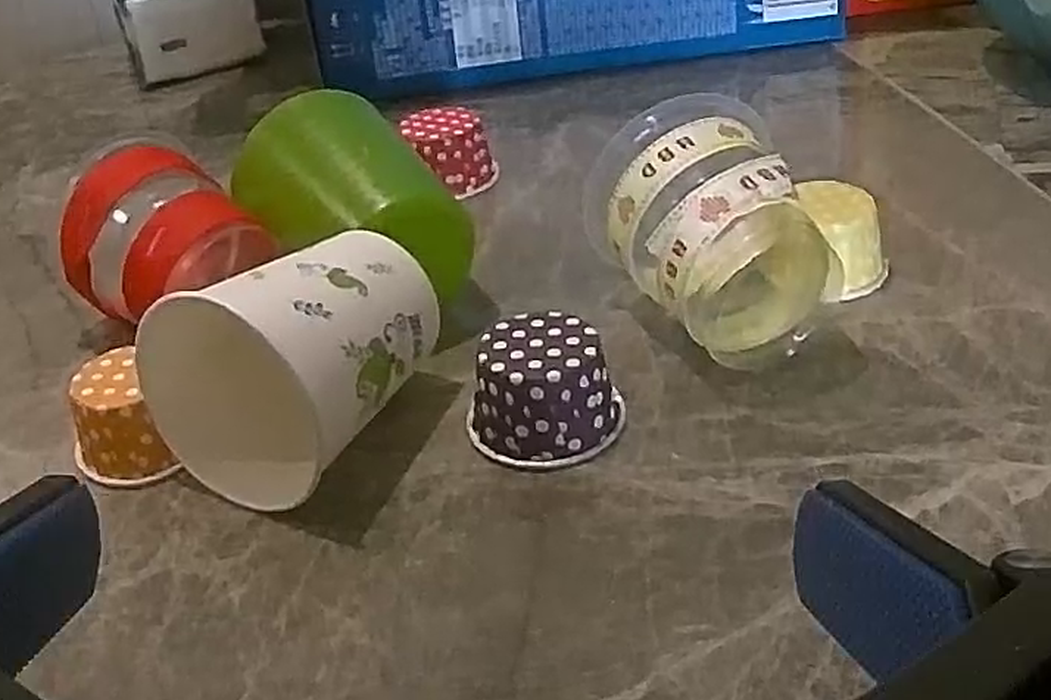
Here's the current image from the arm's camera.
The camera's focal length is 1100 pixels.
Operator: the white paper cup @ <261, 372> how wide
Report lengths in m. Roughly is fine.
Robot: About 0.06 m, judging by the image.
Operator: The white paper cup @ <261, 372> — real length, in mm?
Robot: 94 mm.
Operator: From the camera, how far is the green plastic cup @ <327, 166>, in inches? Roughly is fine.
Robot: 15 in.
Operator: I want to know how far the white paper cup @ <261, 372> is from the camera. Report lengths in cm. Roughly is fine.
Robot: It's 30 cm away.
